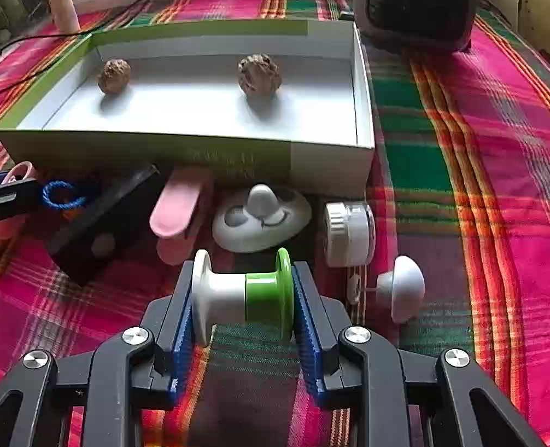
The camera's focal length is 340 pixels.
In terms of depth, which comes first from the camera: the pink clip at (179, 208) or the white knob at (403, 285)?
white knob
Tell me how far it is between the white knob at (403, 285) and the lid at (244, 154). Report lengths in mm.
90
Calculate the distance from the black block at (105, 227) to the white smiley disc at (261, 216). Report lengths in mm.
71
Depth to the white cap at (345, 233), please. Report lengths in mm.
129
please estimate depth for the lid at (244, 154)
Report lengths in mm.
152
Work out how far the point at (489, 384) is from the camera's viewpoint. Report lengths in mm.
61
